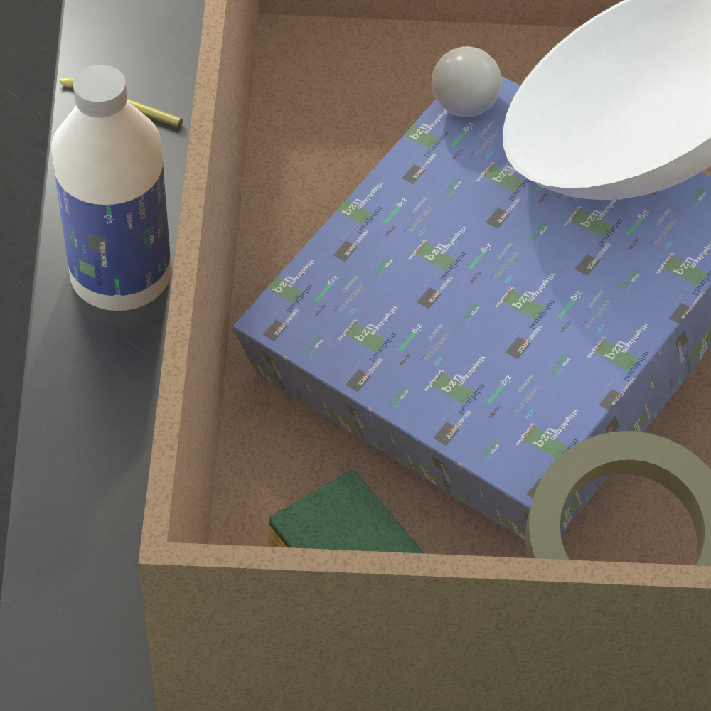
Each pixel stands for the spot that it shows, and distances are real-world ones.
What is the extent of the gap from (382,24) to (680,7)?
0.29m

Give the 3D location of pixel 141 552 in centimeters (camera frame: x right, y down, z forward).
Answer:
(-9.7, 8.9, 89.7)

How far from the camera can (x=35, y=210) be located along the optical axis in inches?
91.32

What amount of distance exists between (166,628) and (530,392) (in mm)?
274

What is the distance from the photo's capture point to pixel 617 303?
1.13 m

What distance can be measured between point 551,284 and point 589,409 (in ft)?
0.29

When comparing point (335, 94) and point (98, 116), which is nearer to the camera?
point (98, 116)

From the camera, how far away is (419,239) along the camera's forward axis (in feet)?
3.89

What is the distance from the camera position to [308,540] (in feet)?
3.68

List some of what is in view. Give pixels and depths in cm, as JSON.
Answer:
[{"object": "box", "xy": [488, 313], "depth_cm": 114.4}]

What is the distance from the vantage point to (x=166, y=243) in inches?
49.03

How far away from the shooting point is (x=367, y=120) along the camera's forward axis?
1360 millimetres

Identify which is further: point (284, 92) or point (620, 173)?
point (284, 92)

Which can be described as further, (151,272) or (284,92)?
(284,92)

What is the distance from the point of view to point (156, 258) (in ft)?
4.06

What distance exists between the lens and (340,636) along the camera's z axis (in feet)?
3.09

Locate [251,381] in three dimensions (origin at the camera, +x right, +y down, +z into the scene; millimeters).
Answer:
(-64, 16, 1225)

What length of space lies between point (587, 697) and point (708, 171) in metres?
0.48
